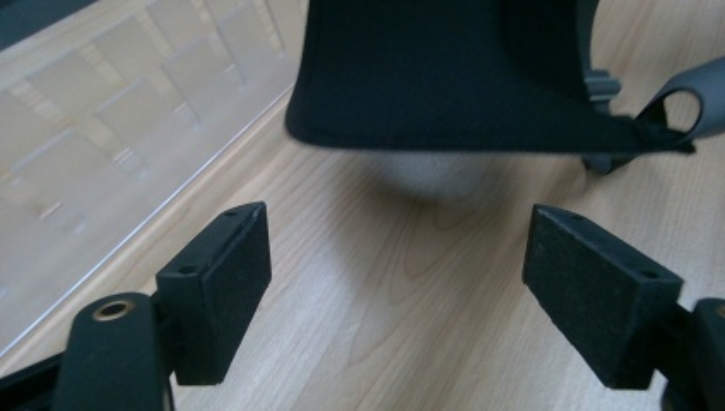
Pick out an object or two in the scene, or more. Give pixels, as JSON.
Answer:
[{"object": "mask", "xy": [445, 77]}, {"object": "tray", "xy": [110, 129]}]

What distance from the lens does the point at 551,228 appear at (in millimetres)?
90

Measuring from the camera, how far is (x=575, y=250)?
8.2 centimetres

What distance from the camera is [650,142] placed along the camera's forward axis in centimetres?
16.1

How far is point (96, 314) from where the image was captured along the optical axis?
6.1cm

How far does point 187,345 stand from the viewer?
0.069m

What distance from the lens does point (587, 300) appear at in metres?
0.079

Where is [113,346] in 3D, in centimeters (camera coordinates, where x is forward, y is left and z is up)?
(5.4, 3.6, -2.1)

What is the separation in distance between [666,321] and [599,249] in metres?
0.016

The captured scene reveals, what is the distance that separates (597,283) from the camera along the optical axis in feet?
0.247

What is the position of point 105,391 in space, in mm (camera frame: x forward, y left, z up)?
(47, 33, -23)

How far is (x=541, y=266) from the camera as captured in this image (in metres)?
0.095
